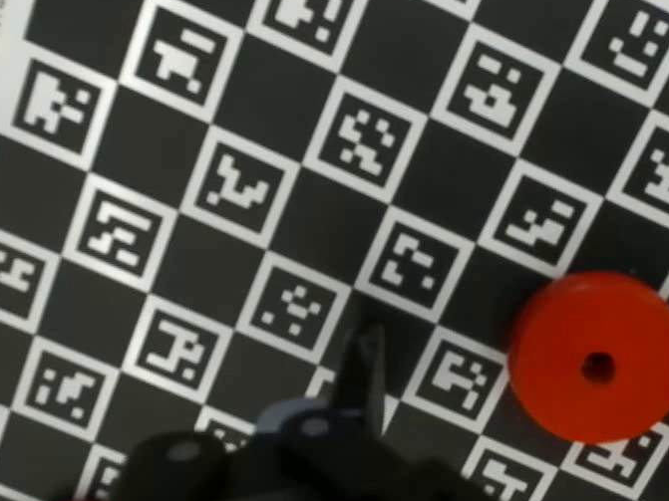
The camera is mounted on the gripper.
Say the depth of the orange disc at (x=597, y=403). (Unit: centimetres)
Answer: Maybe 14.6 centimetres.
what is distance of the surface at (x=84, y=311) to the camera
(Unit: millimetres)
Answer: Its depth is about 170 millimetres.
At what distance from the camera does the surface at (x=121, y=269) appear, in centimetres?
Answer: The camera is 16.6 centimetres from the surface at (x=121, y=269).
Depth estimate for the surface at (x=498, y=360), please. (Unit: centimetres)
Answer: It's about 15.7 centimetres away.
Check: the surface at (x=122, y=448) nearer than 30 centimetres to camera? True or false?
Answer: True
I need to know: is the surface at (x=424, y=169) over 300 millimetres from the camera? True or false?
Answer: False
